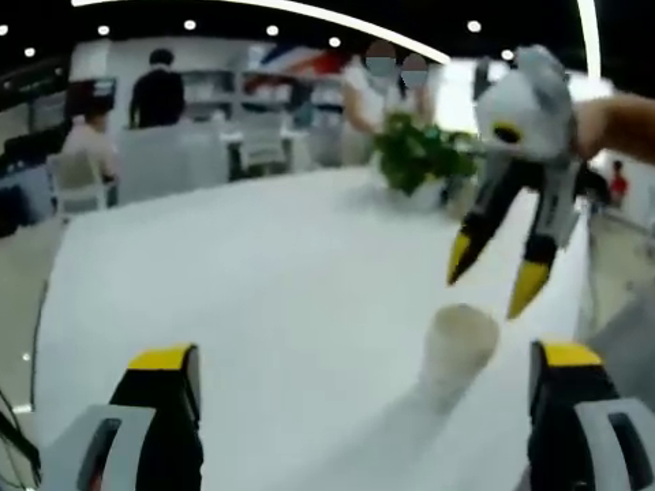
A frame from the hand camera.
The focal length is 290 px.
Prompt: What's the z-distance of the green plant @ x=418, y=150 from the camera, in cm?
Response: 75.4

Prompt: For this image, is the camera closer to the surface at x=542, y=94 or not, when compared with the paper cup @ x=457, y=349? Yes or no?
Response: yes

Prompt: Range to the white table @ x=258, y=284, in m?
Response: 0.514

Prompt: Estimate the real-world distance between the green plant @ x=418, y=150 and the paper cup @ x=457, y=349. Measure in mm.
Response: 643

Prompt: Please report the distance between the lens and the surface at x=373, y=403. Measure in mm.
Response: 300

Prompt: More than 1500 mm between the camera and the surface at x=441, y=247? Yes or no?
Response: no

